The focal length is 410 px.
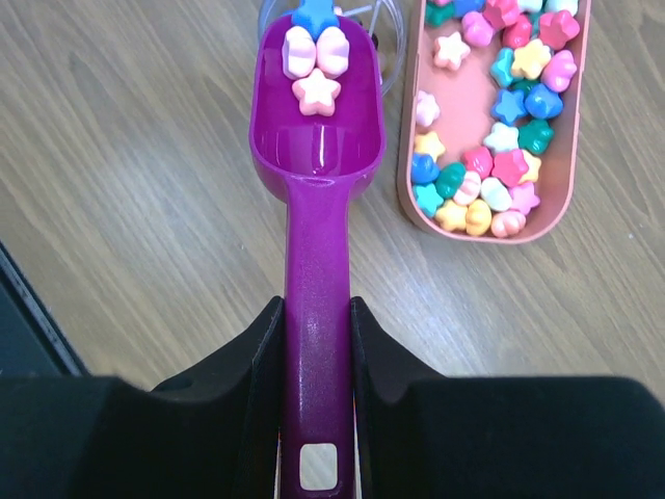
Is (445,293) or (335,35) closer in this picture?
(335,35)

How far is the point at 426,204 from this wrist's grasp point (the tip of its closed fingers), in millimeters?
145

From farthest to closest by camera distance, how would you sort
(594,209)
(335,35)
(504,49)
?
(594,209), (504,49), (335,35)

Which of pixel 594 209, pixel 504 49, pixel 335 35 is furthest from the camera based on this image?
pixel 594 209

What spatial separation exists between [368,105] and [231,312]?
174 mm

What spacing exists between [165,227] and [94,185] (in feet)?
0.187

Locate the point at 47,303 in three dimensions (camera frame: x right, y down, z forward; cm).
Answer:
(-20.1, 3.6, 28.1)

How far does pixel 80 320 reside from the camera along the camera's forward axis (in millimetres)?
282

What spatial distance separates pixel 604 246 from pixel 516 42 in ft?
0.510

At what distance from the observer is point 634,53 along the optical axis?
287 mm

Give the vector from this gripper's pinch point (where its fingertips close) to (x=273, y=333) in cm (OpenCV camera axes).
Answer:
(-1.0, 0.2, -4.0)

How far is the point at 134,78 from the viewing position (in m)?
0.278

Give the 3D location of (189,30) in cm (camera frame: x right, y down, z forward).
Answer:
(-10.0, -15.2, 27.8)

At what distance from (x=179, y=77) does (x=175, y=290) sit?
0.482ft

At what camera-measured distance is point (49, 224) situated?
0.279m

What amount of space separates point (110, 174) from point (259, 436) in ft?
0.840

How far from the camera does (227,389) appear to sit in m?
0.069

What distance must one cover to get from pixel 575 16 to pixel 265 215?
0.234 metres

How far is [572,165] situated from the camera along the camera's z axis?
24.4cm

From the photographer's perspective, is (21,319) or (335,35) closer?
(335,35)

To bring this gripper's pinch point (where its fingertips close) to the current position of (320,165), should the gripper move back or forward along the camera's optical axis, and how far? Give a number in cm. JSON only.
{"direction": "forward", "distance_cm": 2.8}

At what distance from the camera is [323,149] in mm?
178

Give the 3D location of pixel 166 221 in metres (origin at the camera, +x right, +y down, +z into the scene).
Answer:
(-0.117, -0.021, 0.281)

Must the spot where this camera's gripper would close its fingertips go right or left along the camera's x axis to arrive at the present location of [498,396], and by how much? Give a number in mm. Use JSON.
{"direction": "right", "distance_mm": 20}

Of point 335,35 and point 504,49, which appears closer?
point 335,35

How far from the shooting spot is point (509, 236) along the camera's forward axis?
0.887ft

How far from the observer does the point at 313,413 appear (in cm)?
12.0
